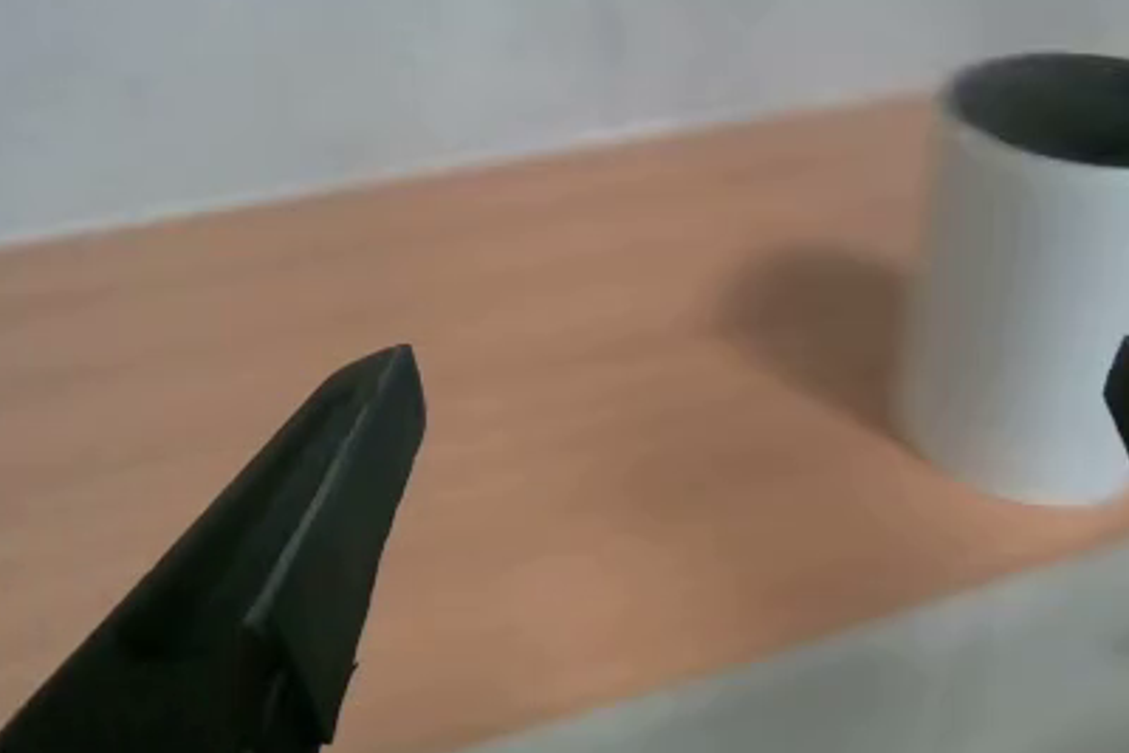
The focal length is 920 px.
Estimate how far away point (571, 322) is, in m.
0.649
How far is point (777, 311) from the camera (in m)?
0.658
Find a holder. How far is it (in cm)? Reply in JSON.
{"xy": [1076, 291], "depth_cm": 41.7}
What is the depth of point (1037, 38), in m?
1.018
